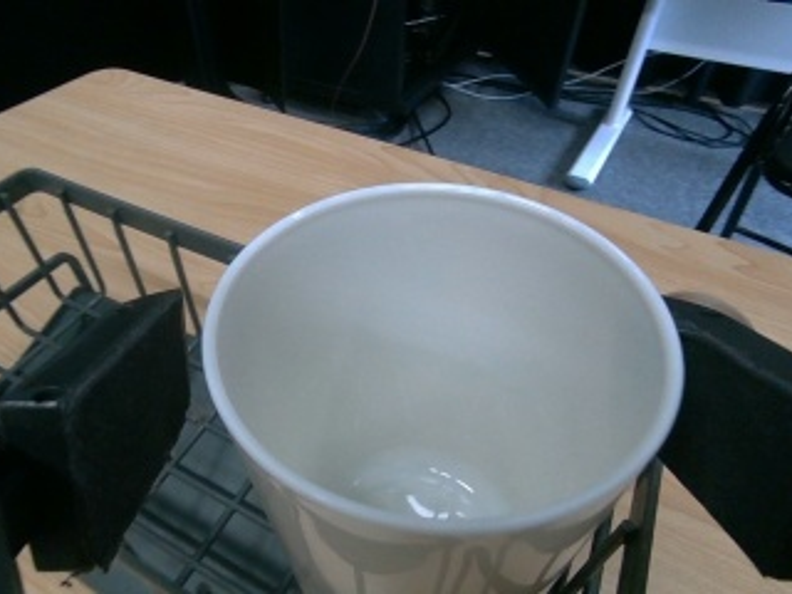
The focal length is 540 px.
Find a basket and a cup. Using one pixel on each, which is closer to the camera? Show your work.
Basket: at (11, 266), depth ≈ 32.3 cm
Cup: at (446, 335), depth ≈ 13.2 cm
Comparison: 13.2 < 32.3
Answer: cup
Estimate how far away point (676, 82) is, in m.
1.734
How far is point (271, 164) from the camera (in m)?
0.401
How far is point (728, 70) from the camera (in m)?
1.661
